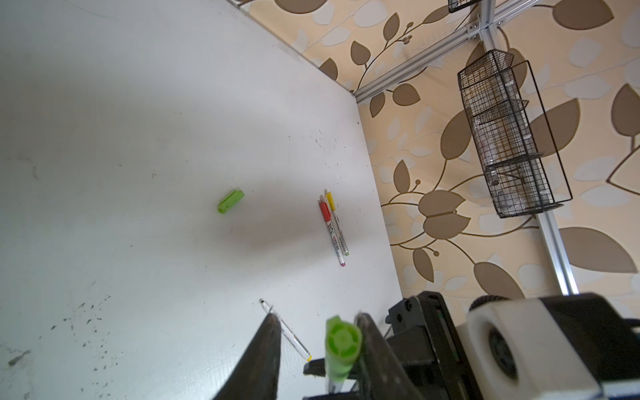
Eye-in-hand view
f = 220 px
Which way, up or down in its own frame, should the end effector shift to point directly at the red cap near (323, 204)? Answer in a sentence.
The gripper should go down.
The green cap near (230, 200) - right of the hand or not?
no
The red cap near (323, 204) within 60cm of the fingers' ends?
yes
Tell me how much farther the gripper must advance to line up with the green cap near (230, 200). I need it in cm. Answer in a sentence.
That'd be 20.2cm.
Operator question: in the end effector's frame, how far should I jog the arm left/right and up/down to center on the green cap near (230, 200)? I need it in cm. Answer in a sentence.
Move the gripper 11.9cm left and 4.8cm down.
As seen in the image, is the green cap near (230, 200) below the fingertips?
No.
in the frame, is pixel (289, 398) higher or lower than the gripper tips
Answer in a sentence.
Pixel (289, 398) is lower in the frame.
